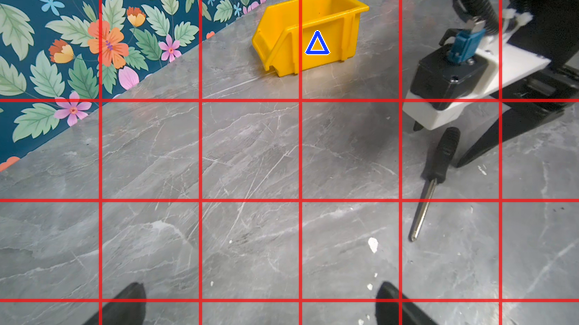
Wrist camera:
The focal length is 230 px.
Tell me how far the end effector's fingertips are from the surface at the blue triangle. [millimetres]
402

